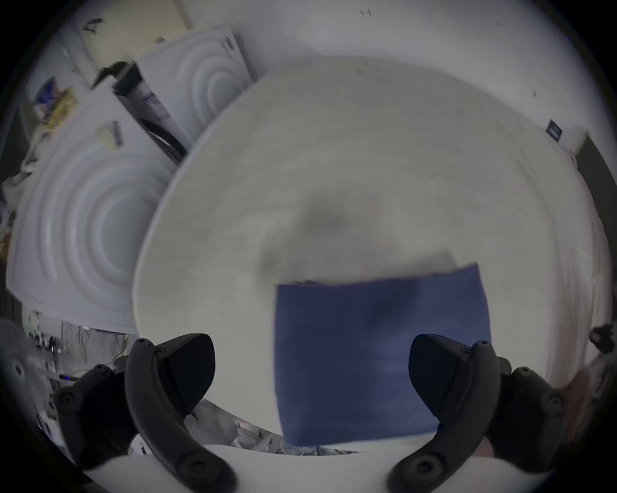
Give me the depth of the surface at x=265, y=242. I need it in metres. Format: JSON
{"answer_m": 0.227}
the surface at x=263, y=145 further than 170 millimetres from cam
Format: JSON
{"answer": true}
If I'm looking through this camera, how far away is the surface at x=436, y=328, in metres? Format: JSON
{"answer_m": 0.159}
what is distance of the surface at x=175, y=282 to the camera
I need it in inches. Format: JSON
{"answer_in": 9.2}
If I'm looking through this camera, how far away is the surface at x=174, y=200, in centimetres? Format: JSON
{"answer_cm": 29.3}
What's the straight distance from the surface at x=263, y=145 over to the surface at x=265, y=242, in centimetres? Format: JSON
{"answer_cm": 19.1}
